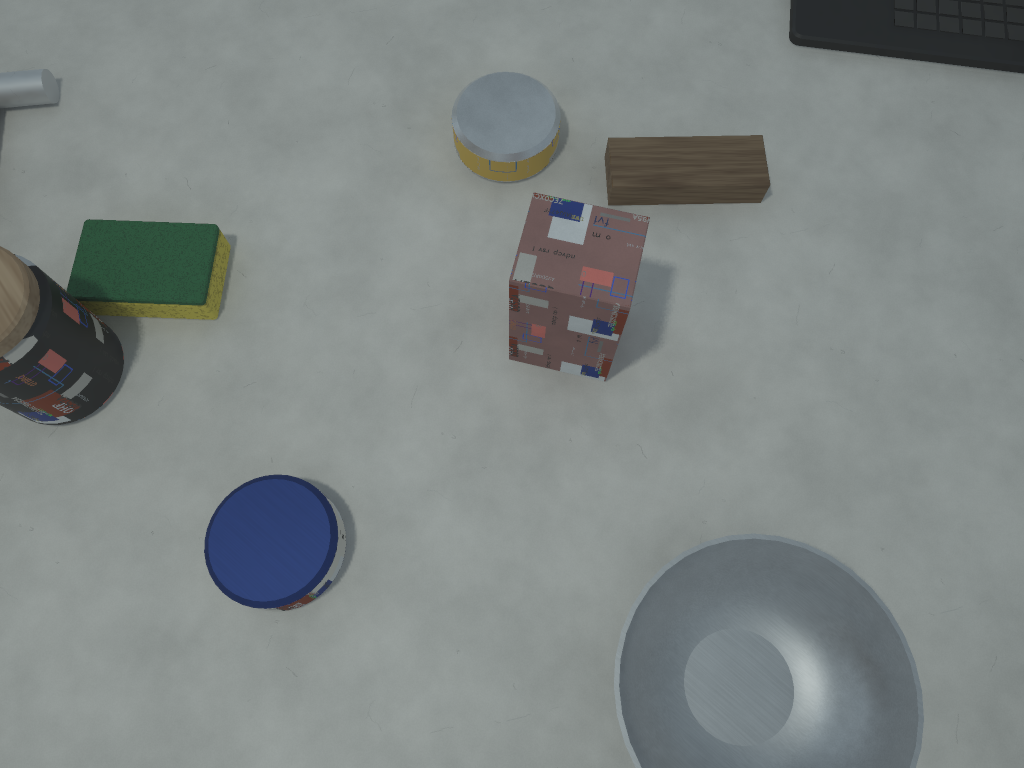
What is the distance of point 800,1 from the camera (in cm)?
67.6

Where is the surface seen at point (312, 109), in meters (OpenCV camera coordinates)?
(-0.166, -0.228, 0.651)

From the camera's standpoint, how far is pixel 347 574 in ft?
1.72

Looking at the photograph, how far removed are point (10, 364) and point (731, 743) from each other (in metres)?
0.49

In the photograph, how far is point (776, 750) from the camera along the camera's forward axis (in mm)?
483

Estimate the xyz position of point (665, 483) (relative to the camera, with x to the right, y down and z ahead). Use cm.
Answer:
(10.7, 6.9, 54.5)

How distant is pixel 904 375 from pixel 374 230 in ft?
1.35

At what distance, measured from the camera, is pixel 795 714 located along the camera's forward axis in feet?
1.61

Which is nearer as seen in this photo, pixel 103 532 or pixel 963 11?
pixel 103 532

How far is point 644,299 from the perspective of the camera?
0.59 meters

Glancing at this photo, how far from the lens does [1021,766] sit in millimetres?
486

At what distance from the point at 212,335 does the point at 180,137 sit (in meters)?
0.18

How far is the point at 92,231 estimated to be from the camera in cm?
57.5

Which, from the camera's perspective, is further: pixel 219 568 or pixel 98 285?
pixel 98 285

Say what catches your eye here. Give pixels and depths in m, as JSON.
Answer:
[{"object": "sponge", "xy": [150, 269], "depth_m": 0.565}, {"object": "block", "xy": [686, 170], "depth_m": 0.601}]

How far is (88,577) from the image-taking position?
52.2 cm

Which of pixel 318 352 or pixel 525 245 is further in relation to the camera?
pixel 318 352

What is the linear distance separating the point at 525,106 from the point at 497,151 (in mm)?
47
